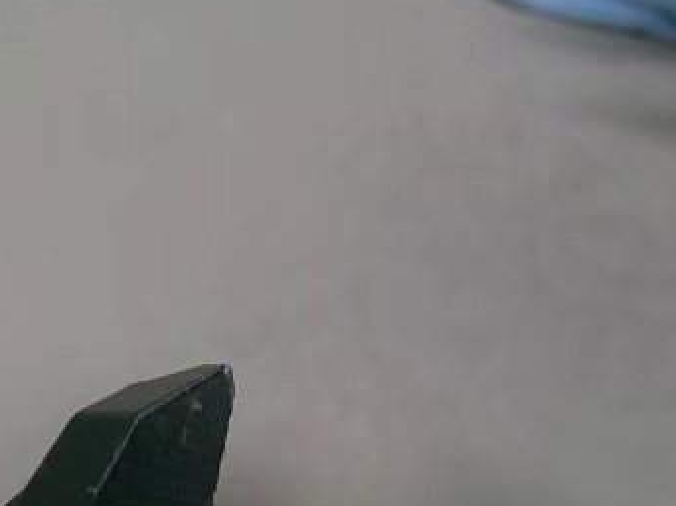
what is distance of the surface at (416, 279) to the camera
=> It's 9.4 inches away.
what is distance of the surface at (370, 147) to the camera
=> It's 11.8 inches away.
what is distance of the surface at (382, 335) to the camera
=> It's 8.6 inches away.
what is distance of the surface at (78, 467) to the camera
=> It's 2.8 inches away.
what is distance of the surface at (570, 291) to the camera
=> It's 9.3 inches away.
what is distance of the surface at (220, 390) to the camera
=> It's 4.1 inches away.
